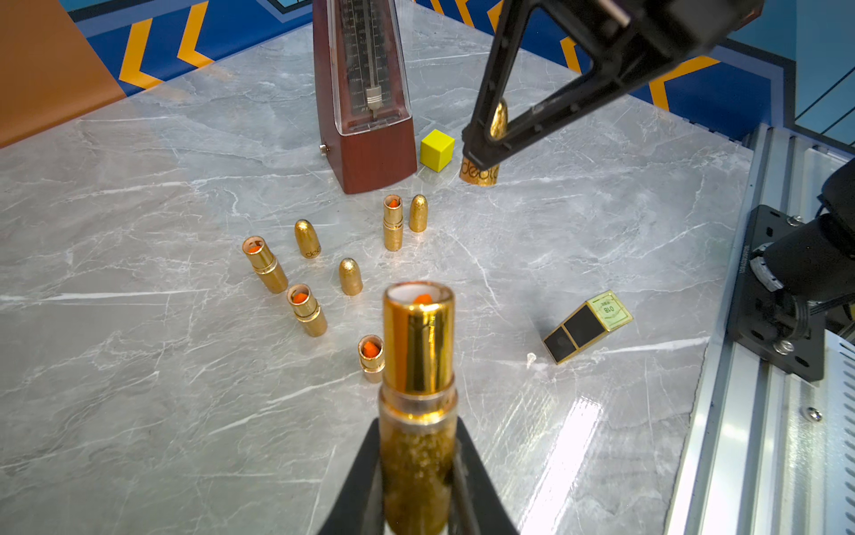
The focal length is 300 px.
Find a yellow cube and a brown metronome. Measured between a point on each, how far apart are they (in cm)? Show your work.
Yellow cube: at (437, 150), depth ~ 34.5 cm
Brown metronome: at (366, 92), depth ~ 27.9 cm
Difference across the image ~ 7.5 cm
Depth difference = 34.5 - 27.9 = 6.6 cm
Distance = sqrt(difference across the image**2 + depth difference**2) = sqrt(7.5**2 + 6.6**2) = 10.0 cm
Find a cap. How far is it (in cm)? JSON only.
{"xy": [482, 174], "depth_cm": 15.7}
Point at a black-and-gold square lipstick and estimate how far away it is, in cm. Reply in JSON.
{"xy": [584, 326], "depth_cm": 21.3}
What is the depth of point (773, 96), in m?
0.441
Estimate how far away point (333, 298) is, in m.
0.274
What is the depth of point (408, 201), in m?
0.340
